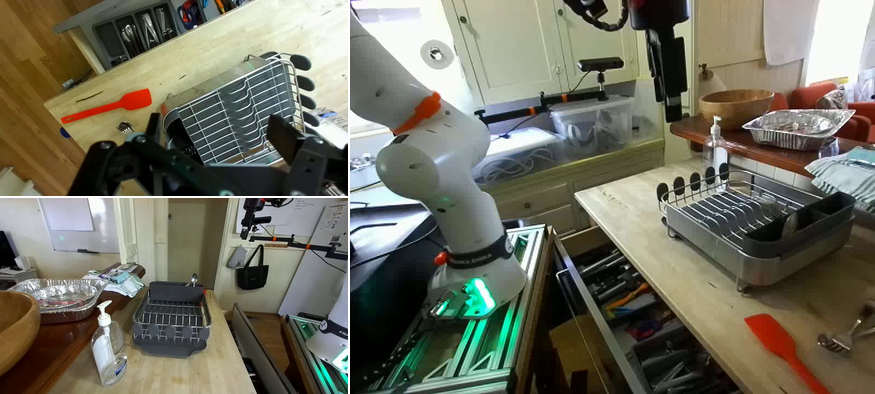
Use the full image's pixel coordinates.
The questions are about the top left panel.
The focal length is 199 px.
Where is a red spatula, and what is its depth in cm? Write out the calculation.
Location: (137, 99)
Opposite edges: (60, 119), (151, 96)
Apparent size = sqrt((151 - 60)**2 + (119 - 96)**2) = 94 px
Actual size ~ 26.3 cm
Depth = focal length * actual size / apparent size = 199 * 26.3 / 94 = 55.7 cm
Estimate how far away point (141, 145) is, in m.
0.11
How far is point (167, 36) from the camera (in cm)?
65.5
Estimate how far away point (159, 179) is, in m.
0.10
